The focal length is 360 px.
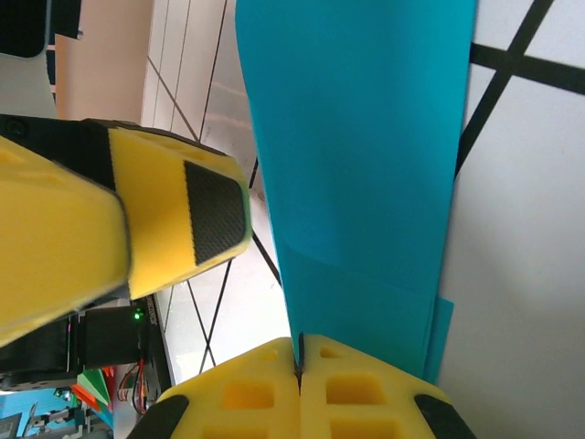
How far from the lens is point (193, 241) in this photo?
0.330 feet

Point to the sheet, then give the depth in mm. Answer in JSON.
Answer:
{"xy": [366, 165], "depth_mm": 101}

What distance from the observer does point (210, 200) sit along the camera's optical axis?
9.6 centimetres

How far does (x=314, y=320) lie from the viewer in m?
0.105

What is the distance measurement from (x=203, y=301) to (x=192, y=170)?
17.2cm

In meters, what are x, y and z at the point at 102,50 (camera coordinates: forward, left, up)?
(0.490, 0.260, 0.237)

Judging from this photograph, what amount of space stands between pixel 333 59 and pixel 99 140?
3.10 inches

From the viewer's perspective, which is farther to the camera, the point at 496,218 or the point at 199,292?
the point at 199,292

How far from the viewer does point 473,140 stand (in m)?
0.080

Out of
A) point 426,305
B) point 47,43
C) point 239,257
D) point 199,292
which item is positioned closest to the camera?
point 426,305

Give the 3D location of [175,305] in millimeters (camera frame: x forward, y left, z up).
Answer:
(324, 106, -74)

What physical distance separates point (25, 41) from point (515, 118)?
142 mm

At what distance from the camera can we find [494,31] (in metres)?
0.076

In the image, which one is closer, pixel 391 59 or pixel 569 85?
pixel 569 85

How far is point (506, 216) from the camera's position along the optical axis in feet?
0.241

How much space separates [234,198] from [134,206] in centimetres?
3.9

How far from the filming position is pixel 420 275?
3.57 inches

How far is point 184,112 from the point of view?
12.06 inches
